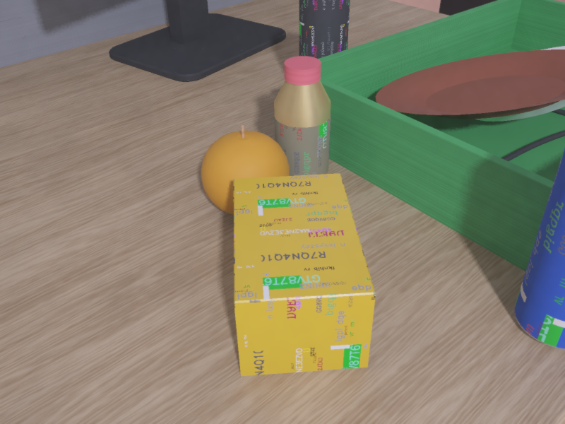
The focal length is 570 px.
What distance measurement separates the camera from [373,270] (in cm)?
42.9

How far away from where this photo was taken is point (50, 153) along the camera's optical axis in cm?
58.0

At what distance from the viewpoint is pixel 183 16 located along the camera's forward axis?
78.6 cm

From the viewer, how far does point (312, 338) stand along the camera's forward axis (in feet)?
1.101

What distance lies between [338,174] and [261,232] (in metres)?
0.087

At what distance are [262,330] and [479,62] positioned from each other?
0.452 metres

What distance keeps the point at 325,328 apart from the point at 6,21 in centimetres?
65.8

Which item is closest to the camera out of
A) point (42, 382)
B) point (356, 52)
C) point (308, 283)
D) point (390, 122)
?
point (308, 283)

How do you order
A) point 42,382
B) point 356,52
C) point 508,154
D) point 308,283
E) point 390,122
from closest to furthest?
point 308,283 → point 42,382 → point 390,122 → point 508,154 → point 356,52

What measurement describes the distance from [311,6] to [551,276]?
367 mm

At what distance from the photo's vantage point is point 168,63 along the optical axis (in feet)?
2.448

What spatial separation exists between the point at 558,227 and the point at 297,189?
0.169 m

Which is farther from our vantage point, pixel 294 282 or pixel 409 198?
pixel 409 198

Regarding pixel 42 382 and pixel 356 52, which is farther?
pixel 356 52

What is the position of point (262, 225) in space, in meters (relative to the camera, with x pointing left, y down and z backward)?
(0.013, 0.009, -0.370)

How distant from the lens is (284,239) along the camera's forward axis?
1.173ft

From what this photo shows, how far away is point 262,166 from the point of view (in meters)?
0.445

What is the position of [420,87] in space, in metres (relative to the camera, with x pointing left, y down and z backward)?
(-0.148, -0.134, -0.608)

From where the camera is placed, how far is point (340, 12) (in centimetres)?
58.0

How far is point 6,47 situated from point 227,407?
64.5 centimetres

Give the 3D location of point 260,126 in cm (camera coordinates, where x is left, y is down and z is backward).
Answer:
(2.4, -9.4, -62.1)

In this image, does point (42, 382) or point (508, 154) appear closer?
point (42, 382)

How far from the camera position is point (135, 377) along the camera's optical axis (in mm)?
353
